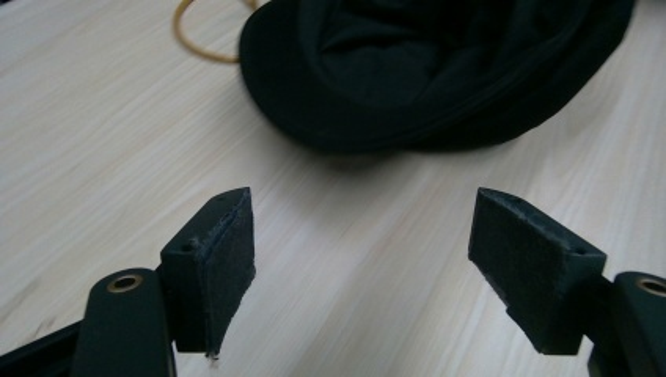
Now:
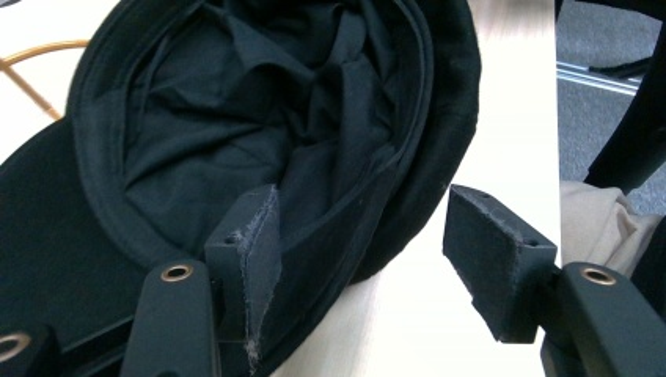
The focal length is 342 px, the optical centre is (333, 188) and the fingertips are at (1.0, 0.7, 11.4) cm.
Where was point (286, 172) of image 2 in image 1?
[444, 63]
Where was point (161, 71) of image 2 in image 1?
out of view
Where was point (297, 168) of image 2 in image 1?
[451, 64]
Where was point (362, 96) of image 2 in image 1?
[527, 8]
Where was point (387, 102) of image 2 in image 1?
[542, 19]
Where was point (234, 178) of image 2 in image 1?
[402, 60]
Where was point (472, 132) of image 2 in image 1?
[626, 33]
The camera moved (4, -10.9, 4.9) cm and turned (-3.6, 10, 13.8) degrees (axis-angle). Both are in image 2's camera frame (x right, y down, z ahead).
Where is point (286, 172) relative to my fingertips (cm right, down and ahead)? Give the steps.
Match in image 1: (444, 63)
Lens distortion: small
Corrected for the turn = (444, 63) rotated by (3.6, -10, -13.8) degrees = (349, 27)
Disparity in y = 27 - 172 = -145 px
Pixels from centre = 27 - 188 = -161 px
Depth = (focal length * move down - pixels from centre * move ahead) / disparity = (342 * (-10.9) - (-161) * 4.9) / (-145) = (-3727.8 - (-788.9)) / (-145) = -2938.9 / (-145) = 20.3 cm
Right of the camera = (x - centre x) * depth / focal length = (286 - 333) * 20.3 / 342 = -2.8 cm
Down from the camera = (y - centre y) * depth / focal length = (172 - 188) * 20.3 / 342 = -0.9 cm
Offset = (right, down, depth) - fingertips = (-2.8, -0.9, 20.3) - (1.0, 0.7, 11.4) = (-3.8, -1.6, 8.9) cm
Is that point where the fingertips would close? no
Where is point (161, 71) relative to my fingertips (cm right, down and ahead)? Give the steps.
Match in image 1: out of view, so can't triangulate
Depth by eye: about 20.6 cm
Right of the camera = (x - centre x) * depth / focal length = (161 - 333) * 20.6 / 342 = -10.4 cm
Down from the camera = (y - centre y) * depth / focal length = (71 - 188) * 20.6 / 342 = -7.0 cm
Offset = (right, down, depth) - fingertips = (-10.4, -7.0, 20.6) - (1.0, 0.7, 11.4) = (-11.4, -7.7, 9.2) cm
Is that point where the fingertips would close? no
